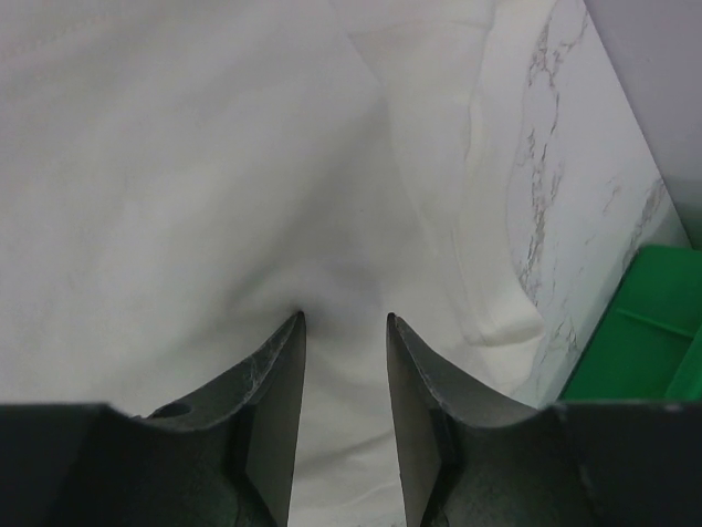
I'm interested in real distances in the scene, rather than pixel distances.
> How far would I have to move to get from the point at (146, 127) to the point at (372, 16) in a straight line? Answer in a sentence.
Between the point at (146, 127) and the point at (372, 16), the distance is 79mm.
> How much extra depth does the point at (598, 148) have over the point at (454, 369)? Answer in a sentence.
The additional distance from the camera to the point at (598, 148), beyond the point at (454, 369), is 121mm.
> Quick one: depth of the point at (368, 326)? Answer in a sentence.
The photo places the point at (368, 326) at a depth of 169mm.
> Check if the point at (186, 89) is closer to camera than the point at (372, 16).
yes
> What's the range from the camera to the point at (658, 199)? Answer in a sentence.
The point at (658, 199) lies at roughly 264mm from the camera.
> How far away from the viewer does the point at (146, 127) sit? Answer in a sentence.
Along the camera's viewing axis, the point at (146, 127) is 114mm out.
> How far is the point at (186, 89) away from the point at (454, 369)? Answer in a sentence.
The actual distance between the point at (186, 89) and the point at (454, 369) is close to 100mm.
